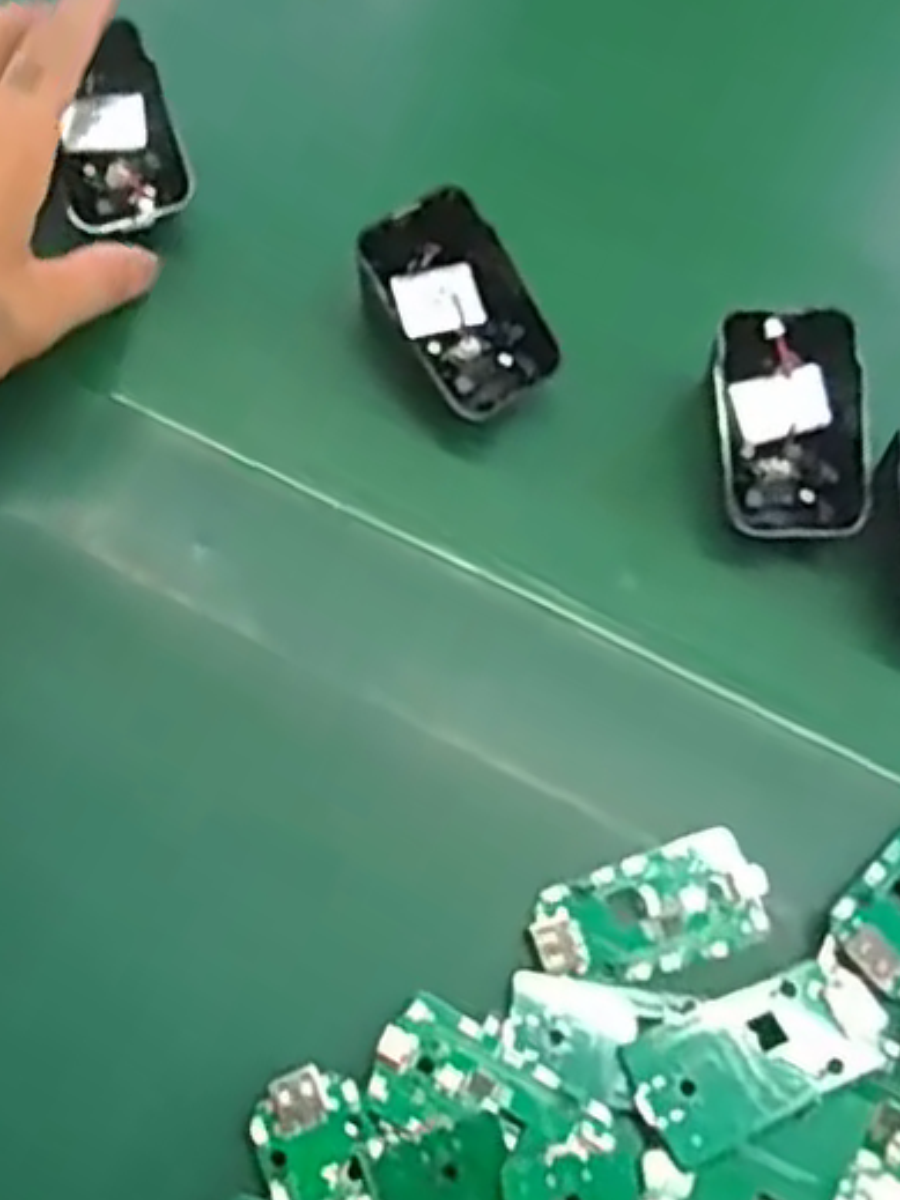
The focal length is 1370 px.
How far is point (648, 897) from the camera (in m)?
0.367
